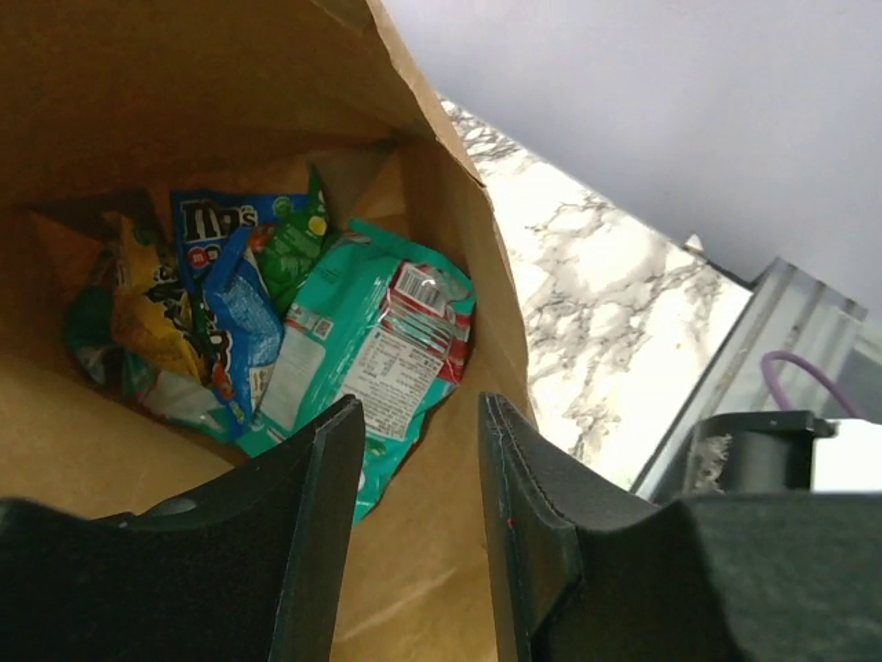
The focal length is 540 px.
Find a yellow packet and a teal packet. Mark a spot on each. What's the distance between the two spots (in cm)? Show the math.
Yellow packet: pixel (152, 304), depth ≈ 32.4 cm
Teal packet: pixel (378, 323), depth ≈ 31.7 cm
Gap in the image plane ≈ 13.8 cm
Depth gap = 32.4 - 31.7 = 0.7 cm
Straight-line distance = √(gap in the image plane² + depth gap²) = √(13.8² + 0.7²) = 13.8 cm
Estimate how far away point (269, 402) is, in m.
0.322
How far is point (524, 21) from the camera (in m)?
0.520
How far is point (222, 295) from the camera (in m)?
0.338
